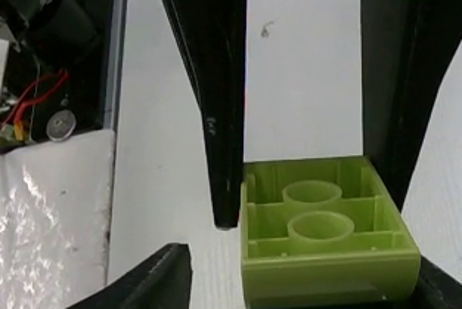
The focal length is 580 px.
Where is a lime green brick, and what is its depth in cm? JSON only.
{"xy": [325, 235], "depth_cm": 11.8}
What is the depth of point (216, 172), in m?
0.131
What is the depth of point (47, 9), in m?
0.485
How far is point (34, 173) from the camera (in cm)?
50.8
